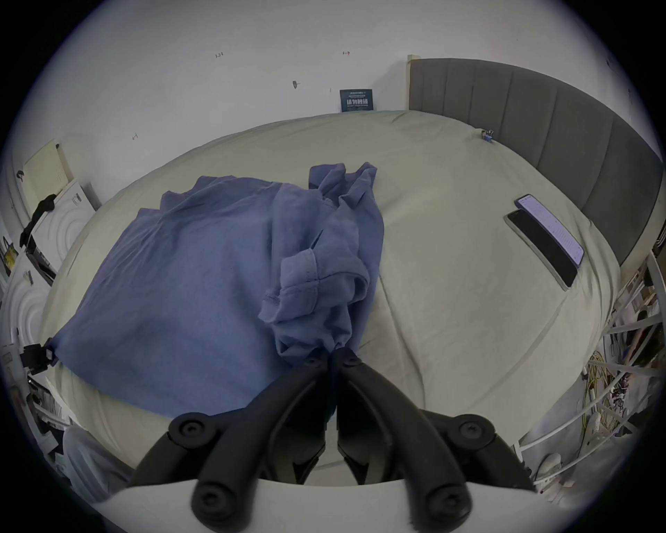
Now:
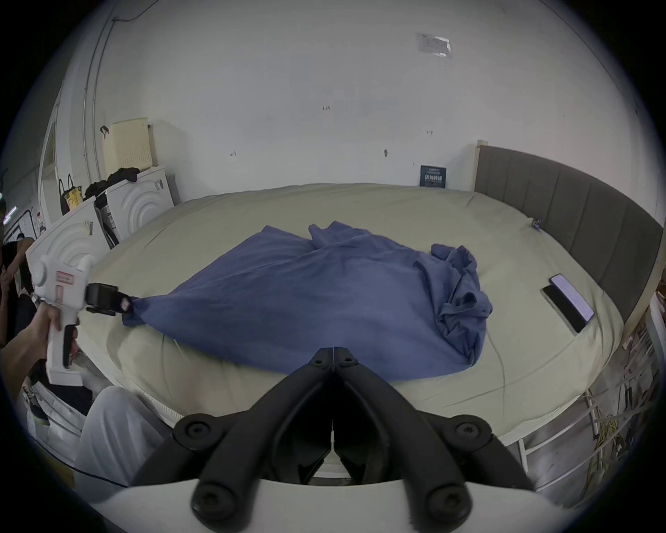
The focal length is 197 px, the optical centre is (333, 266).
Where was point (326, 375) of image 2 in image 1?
on the gripper
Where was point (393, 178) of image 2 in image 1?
[309, 110]
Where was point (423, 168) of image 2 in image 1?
[342, 92]
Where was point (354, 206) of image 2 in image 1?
[240, 150]
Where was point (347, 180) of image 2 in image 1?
[255, 125]
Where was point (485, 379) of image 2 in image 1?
hidden
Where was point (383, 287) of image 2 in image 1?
[208, 259]
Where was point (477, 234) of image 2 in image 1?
[399, 147]
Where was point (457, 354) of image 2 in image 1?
hidden
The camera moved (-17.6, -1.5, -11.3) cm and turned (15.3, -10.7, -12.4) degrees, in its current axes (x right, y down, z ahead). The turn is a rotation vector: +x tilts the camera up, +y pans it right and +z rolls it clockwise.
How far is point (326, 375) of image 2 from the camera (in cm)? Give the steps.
Same point in image 1: it moves with the camera, so can't triangulate
Depth by eye ≈ 8.2 cm
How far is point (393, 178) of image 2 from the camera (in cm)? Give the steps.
Same point in image 1: (309, 110)
Lens distortion: too large to triangulate
Depth by eye ≈ 109.7 cm
